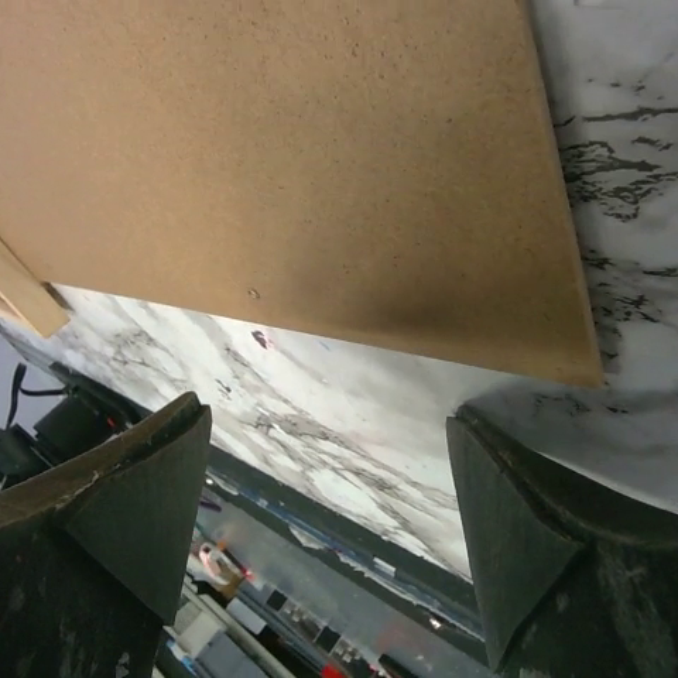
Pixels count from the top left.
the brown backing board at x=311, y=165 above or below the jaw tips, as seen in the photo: Above.
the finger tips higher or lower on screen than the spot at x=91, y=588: Higher.
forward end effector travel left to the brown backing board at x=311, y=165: 0.8 inches.
